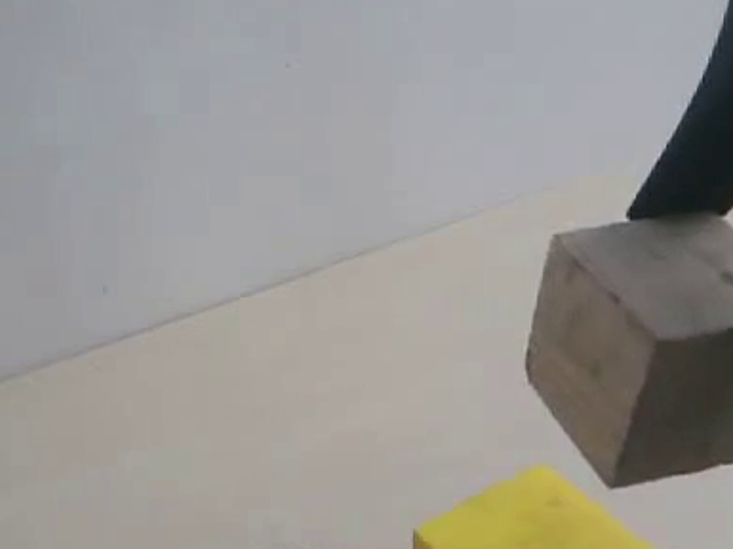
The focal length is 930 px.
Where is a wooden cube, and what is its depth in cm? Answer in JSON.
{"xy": [640, 366], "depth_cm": 21.5}
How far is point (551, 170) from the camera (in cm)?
80.0
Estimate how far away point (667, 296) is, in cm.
21.9
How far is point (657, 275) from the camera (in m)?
0.226
